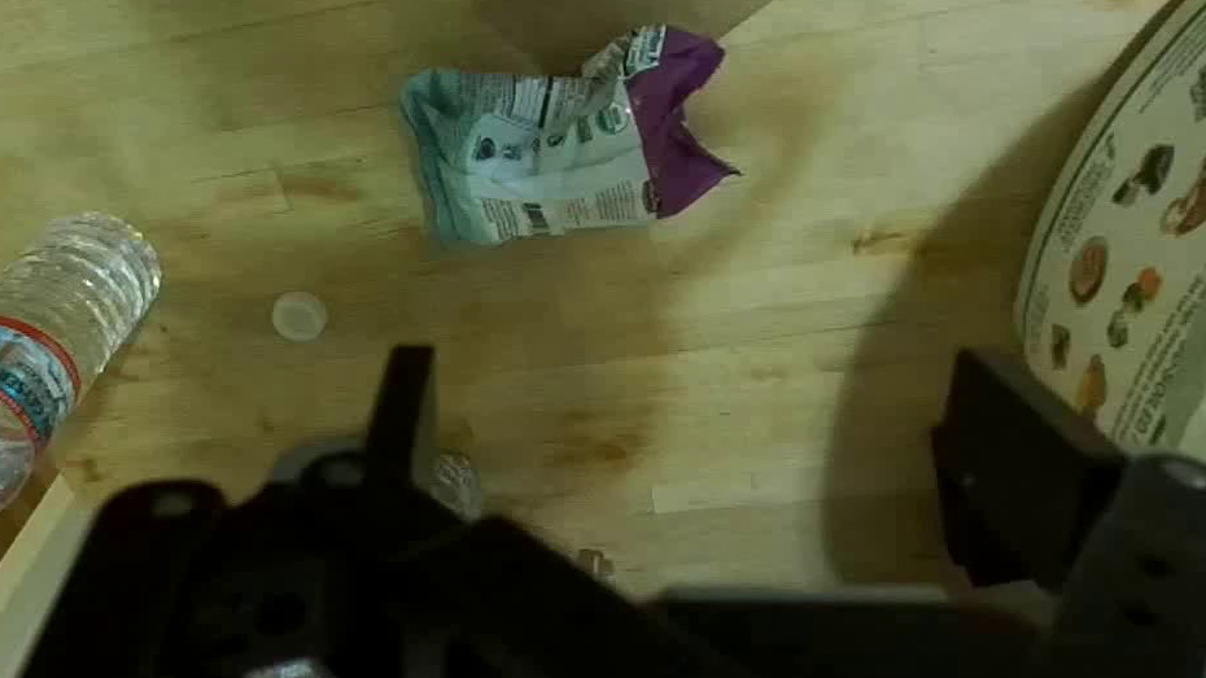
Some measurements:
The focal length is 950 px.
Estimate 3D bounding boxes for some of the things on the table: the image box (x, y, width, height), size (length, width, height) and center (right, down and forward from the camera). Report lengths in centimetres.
1. purple and teal snack bag: [401, 26, 336, 219], [12.9, 7.3, 6.4], [-1.5, -8.6, 39.7] cm

